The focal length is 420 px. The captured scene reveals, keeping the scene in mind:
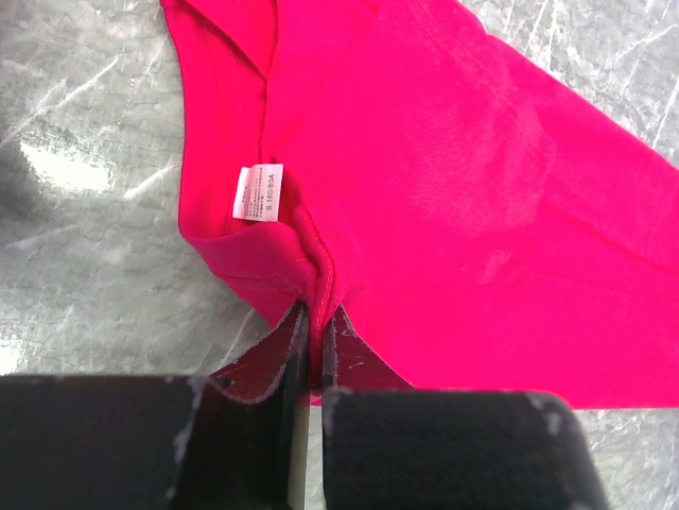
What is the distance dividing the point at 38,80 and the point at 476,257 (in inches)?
9.85

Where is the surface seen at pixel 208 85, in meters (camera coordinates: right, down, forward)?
(-0.059, -0.078, 0.187)

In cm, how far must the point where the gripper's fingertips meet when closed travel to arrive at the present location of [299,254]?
2.4

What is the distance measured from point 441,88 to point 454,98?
11 mm

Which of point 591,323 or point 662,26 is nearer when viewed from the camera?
point 591,323

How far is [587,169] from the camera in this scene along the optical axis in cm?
33.3

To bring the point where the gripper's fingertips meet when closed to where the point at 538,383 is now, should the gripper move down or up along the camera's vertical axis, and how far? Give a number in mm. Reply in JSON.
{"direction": "down", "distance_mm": 82}

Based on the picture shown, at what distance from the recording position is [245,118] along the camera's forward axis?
0.638 ft

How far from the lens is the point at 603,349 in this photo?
36.4 centimetres

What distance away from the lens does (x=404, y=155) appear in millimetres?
244

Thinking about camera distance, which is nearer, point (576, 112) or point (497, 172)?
point (497, 172)

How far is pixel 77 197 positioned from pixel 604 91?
15.79 inches

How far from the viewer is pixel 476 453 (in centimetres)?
3.0

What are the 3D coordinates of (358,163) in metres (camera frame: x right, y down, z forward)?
(0.011, -0.052, 0.228)

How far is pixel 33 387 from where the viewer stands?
0.03 metres

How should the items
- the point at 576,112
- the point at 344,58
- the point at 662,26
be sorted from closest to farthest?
the point at 344,58 → the point at 576,112 → the point at 662,26

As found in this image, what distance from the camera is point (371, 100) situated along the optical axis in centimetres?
23.0

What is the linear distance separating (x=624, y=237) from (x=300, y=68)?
12.83 inches

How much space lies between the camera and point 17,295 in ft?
0.53

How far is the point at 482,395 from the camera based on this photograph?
33 mm

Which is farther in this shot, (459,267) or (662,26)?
(662,26)

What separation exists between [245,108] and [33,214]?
9.9 centimetres

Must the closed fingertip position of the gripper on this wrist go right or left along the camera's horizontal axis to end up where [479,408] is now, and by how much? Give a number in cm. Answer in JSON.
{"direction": "right", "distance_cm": 1.7}

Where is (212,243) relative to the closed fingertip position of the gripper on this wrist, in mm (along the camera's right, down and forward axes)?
(-46, -23, 24)

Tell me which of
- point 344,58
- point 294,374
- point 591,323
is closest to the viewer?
point 294,374

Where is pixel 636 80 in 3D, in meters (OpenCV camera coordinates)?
(0.275, -0.163, 0.378)

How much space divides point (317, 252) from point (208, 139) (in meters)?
0.08
